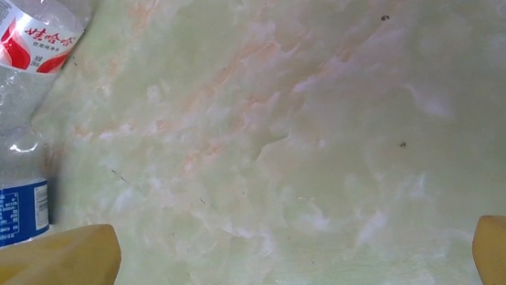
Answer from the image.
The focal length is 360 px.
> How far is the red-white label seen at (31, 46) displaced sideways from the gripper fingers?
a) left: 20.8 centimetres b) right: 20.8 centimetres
a
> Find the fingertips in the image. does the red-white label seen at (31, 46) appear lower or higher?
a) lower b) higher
b
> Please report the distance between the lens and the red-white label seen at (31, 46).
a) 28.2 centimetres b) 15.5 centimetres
a
